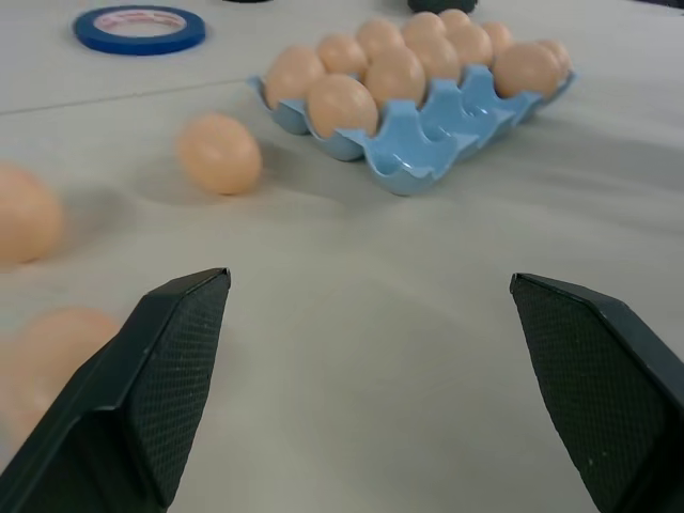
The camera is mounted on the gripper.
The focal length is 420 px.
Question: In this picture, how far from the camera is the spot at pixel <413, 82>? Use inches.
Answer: 10.1 inches

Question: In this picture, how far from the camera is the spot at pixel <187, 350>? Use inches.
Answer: 3.0 inches

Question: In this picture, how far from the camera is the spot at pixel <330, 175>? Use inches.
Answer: 9.8 inches

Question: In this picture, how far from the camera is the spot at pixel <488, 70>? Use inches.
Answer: 12.3 inches

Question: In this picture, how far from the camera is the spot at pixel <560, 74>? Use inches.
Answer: 12.0 inches

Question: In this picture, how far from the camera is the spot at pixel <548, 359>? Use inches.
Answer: 3.4 inches

